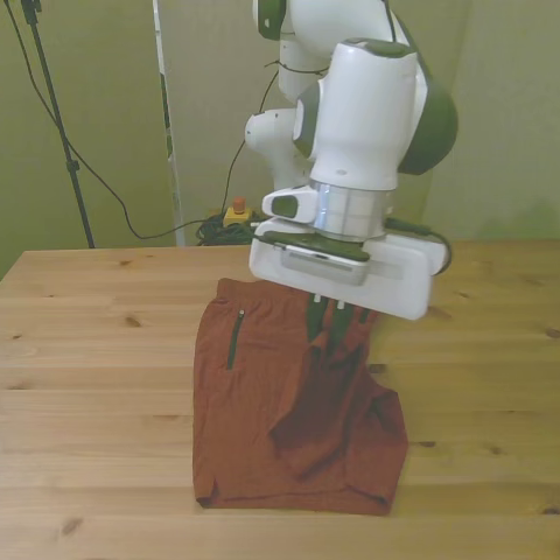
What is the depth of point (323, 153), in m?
0.45
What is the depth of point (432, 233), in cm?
44.7
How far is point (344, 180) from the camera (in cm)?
43.5
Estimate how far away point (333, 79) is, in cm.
42.9
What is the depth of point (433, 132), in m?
0.49
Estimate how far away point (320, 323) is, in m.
0.53
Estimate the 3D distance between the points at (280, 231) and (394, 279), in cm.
12.8
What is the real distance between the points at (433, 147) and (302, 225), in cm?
17.0
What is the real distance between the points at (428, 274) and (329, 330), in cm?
12.7
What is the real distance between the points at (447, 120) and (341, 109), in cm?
14.9
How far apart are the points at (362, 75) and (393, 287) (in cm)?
20.4
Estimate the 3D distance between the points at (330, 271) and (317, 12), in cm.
35.5
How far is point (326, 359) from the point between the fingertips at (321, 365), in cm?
2.1
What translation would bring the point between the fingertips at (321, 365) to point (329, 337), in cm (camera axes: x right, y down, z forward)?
0.3, -3.7, -2.9
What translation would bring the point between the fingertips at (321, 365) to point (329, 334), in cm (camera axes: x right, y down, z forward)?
0.3, -4.2, -3.0
